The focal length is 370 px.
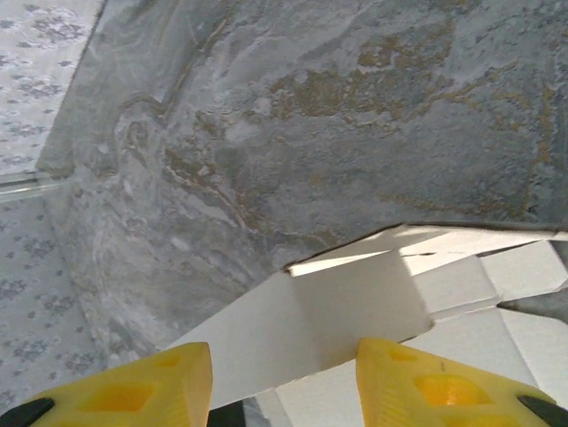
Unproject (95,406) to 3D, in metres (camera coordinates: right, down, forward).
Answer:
(-0.034, 0.035, 0.066)

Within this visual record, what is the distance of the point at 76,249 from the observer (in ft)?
2.07

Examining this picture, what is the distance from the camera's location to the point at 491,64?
0.16m

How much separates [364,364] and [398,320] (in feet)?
0.07

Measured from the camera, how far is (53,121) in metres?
0.56

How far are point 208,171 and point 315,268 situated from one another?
0.24m

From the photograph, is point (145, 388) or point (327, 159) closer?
point (145, 388)

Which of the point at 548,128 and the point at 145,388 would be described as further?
the point at 548,128

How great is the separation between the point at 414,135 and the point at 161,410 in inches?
6.89

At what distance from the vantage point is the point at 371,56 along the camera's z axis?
20.0 cm

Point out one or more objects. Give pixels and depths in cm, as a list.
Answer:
- wall (31, 44): 39.8 cm
- paper box (356, 307): 9.9 cm

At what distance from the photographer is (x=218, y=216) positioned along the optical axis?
1.075 feet

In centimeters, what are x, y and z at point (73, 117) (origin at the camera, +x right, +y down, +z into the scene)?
(-29.0, -13.2, 50.7)

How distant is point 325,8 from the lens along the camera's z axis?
0.21 metres

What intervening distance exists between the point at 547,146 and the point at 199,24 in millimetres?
249

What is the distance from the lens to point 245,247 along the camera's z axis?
31.2 cm

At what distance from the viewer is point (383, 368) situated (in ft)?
0.24

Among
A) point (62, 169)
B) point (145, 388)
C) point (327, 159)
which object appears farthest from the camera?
point (62, 169)
